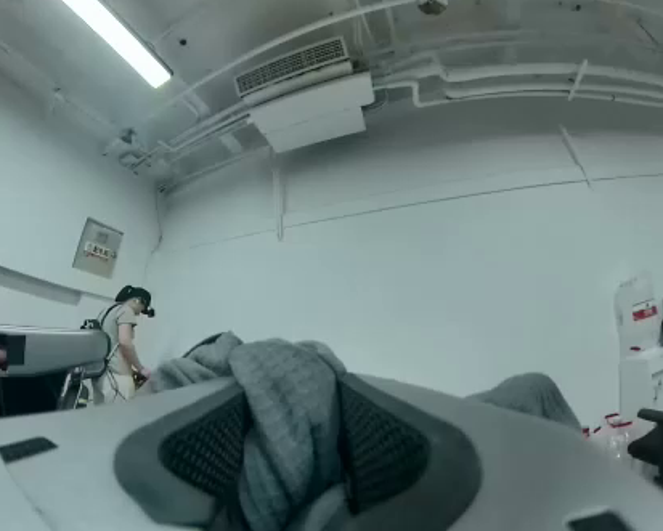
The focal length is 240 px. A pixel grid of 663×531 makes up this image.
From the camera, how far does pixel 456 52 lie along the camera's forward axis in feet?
4.81

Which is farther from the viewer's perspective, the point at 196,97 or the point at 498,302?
the point at 196,97

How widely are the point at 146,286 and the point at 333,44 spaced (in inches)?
122.24

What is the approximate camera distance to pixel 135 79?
4.746 feet

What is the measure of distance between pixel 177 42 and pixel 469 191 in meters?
2.77

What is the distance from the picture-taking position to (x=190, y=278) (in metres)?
2.30

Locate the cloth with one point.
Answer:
(280, 435)

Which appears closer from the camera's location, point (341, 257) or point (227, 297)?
point (341, 257)

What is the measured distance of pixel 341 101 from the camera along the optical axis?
1.68m

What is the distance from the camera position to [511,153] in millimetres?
1709

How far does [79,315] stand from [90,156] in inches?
69.87

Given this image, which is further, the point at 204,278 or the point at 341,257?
the point at 204,278

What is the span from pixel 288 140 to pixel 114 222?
7.179 ft

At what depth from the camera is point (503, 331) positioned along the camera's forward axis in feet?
4.66

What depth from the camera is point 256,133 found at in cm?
243.7

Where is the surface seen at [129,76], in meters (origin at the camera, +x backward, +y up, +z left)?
(-1.395, 1.764, 1.811)

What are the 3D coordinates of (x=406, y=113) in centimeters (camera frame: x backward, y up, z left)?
(-212.1, 147.7, -77.8)

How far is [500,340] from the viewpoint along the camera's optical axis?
1.41 metres
